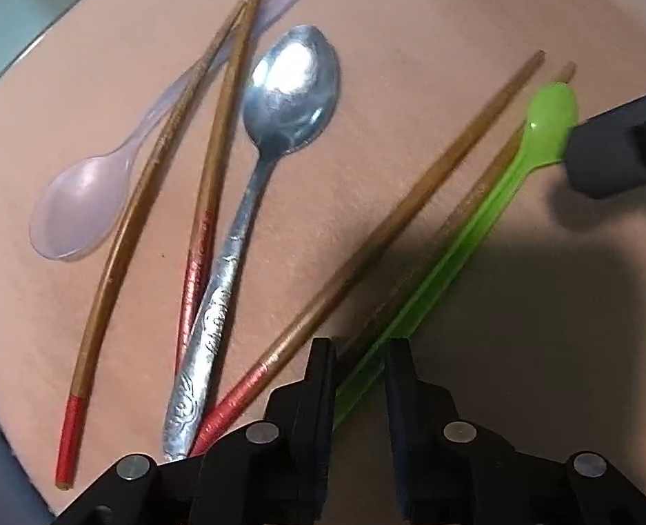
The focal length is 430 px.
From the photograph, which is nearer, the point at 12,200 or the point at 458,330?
the point at 458,330

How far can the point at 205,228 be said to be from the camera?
143 millimetres

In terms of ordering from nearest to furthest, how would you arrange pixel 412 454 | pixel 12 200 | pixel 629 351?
pixel 412 454
pixel 629 351
pixel 12 200

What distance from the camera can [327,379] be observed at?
101mm

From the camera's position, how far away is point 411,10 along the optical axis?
6.13 inches

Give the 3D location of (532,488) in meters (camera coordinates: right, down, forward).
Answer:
(0.038, 0.044, 0.065)

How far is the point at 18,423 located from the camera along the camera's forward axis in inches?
5.93

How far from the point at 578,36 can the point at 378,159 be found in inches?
4.53

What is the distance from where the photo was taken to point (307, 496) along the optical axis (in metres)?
0.071

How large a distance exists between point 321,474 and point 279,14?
0.171 metres

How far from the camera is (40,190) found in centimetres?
16.4

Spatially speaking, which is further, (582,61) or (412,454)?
(582,61)

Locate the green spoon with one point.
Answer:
[479, 225]

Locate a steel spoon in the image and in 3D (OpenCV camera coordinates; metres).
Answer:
[286, 94], at (-0.014, -0.060, 0.144)

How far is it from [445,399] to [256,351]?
0.228ft

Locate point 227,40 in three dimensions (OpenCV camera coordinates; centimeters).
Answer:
(-4.3, -9.4, 16.1)

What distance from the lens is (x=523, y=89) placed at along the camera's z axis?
0.472 ft

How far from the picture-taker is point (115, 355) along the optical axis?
0.479 feet

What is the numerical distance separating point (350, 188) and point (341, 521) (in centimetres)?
11.6

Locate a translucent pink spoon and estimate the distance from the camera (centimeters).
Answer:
[83, 205], 15.7 centimeters
